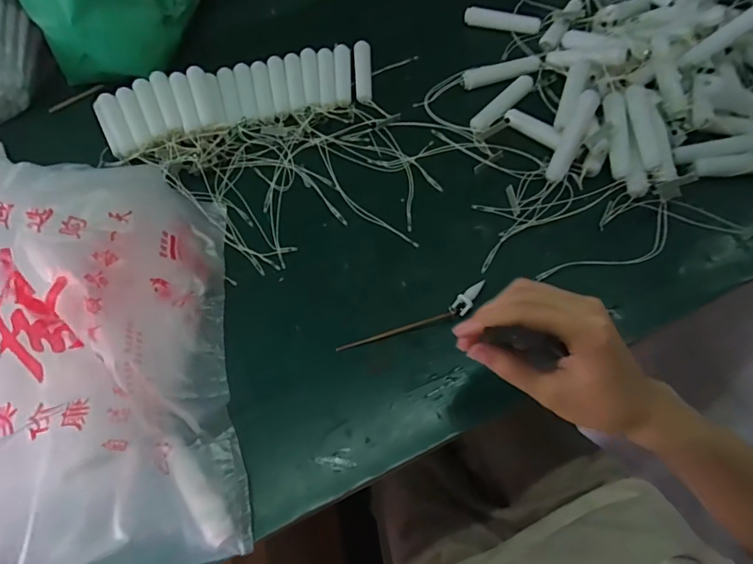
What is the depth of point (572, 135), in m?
0.449
